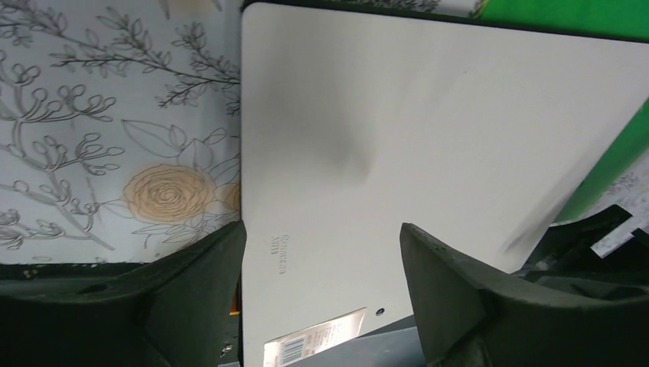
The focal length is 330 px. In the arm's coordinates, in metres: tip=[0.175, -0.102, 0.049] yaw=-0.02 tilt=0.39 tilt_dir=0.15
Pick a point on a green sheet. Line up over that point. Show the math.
Green sheet: at (600, 17)
Spot straight below the gripper: (300, 186)
Error right in the picture ≈ 0.182 m
Error up in the picture ≈ 0.056 m
Picture right, in the arm's axes = (cos(yaw), sin(yaw)) = (cos(-0.02), sin(-0.02)) = (1.000, -0.020)
Picture up, in the arm's axes = (-sin(yaw), cos(yaw)) = (0.020, 1.000)
Move = error right * picture right + error up * picture up = 0.182 * (1.000, -0.020) + 0.056 * (0.020, 1.000) = (0.183, 0.052) m
New position = tip + move = (0.175, -0.102) + (0.183, 0.052) = (0.358, -0.050) m
Distance to move = sqrt(0.183^2 + 0.052^2) = 0.190 m
Lined up already (within 0.02 m)? 0.190 >= 0.02, so no
